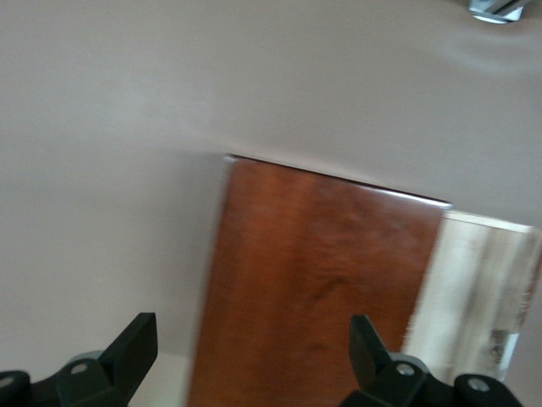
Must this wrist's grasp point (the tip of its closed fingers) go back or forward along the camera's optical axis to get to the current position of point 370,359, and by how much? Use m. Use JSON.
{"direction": "back", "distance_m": 0.047}

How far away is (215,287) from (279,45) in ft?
1.350

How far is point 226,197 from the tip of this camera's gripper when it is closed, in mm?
233

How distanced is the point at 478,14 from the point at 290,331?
58.9 centimetres

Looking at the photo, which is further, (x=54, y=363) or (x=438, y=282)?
(x=54, y=363)

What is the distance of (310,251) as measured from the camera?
1.267 feet

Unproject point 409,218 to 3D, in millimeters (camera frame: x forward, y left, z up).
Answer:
(378, -157, -13)

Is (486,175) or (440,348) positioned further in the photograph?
(440,348)

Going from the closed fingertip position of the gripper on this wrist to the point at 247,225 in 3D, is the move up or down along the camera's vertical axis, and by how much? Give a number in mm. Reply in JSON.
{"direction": "up", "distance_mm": 40}

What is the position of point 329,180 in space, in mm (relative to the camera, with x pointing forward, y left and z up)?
(375, -63, 31)

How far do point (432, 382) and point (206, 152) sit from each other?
53.2cm

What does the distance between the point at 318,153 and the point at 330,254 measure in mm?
245

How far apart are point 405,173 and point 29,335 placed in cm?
78.3

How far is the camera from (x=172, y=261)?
614 millimetres

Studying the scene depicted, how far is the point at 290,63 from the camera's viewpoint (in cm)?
55.9

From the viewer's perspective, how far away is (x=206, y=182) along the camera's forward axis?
591mm

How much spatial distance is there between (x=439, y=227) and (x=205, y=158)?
1.284 ft

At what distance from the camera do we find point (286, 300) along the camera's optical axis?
396 mm

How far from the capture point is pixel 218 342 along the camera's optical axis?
16.03 inches

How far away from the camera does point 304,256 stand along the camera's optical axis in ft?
1.270

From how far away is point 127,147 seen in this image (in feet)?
1.920

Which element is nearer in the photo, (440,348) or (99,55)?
(99,55)

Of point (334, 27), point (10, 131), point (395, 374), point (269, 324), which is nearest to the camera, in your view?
point (395, 374)

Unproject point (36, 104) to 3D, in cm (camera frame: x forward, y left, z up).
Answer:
(57.8, 42.1, 18.2)

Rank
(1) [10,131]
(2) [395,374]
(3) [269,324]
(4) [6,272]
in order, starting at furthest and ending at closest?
1. (4) [6,272]
2. (1) [10,131]
3. (3) [269,324]
4. (2) [395,374]

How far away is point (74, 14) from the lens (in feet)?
1.823

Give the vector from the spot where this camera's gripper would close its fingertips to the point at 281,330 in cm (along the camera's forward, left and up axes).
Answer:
(23.8, -2.0, -8.9)
